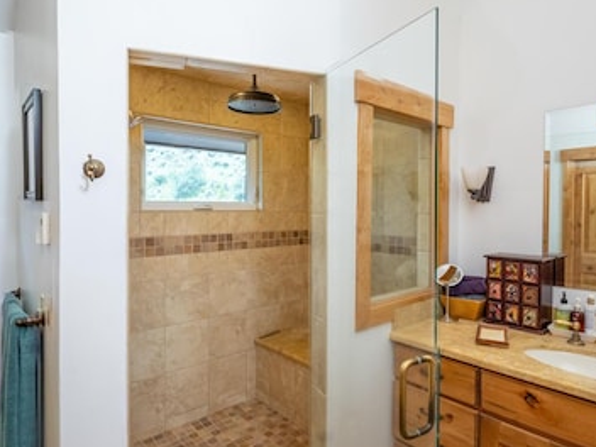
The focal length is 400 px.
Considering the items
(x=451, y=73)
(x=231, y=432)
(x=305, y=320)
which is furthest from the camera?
(x=305, y=320)

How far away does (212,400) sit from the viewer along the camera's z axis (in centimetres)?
286

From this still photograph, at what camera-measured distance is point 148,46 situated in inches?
58.1

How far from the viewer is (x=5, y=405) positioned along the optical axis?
168cm

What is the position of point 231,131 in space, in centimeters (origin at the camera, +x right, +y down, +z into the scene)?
(-39, -62, 299)

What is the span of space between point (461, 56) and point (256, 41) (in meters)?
1.23

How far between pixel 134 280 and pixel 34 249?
0.93 m

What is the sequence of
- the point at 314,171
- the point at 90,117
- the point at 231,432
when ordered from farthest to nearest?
the point at 231,432, the point at 314,171, the point at 90,117

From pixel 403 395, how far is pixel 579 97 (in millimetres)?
1521

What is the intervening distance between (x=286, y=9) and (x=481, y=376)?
160 centimetres

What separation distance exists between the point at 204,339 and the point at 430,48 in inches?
92.7

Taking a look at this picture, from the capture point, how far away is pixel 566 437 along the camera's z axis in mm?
1090

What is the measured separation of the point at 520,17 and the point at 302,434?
2689mm

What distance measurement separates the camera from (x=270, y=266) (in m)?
3.12

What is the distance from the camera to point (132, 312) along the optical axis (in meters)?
2.70

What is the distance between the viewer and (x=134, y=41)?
1.47 metres

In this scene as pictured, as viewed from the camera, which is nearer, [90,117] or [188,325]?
[90,117]

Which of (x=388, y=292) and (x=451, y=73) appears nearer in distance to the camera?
(x=388, y=292)

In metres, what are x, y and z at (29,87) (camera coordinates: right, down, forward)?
(-0.98, -0.51, 1.89)

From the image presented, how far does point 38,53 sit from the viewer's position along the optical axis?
1.70 metres

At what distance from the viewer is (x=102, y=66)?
1.44 m

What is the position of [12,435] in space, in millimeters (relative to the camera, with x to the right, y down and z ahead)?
(-973, 776, 1657)

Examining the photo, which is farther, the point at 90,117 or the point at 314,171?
the point at 314,171
